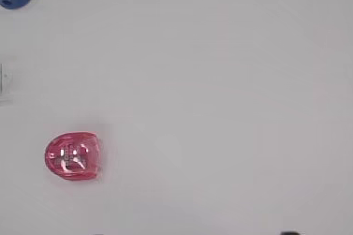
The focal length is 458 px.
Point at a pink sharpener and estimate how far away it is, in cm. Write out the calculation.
Location: (71, 157)
Opposite edges: (45, 156), (100, 156)
Size in pixels = 100 - 45 = 55 px
Physical size ≈ 4.2 cm
Depth = focal length * physical size / size in pixels = 458 * 4.2 / 55 = 35.0 cm
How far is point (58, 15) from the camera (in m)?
0.41
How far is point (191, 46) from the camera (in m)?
0.40
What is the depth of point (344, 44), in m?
0.40
